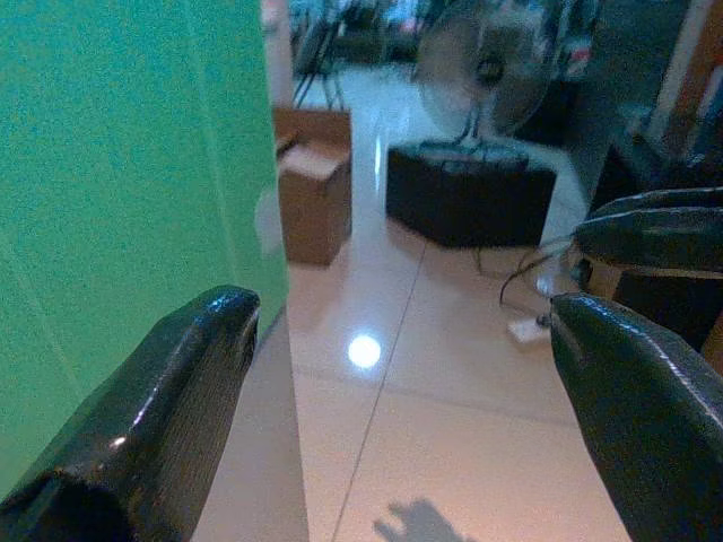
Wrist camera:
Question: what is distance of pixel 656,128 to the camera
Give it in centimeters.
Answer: 107.3

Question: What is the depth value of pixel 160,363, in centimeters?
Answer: 6.8

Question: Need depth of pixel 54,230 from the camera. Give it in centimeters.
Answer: 15.6

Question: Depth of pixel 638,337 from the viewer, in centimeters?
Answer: 7.7

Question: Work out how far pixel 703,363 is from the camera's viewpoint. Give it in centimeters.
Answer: 7.0

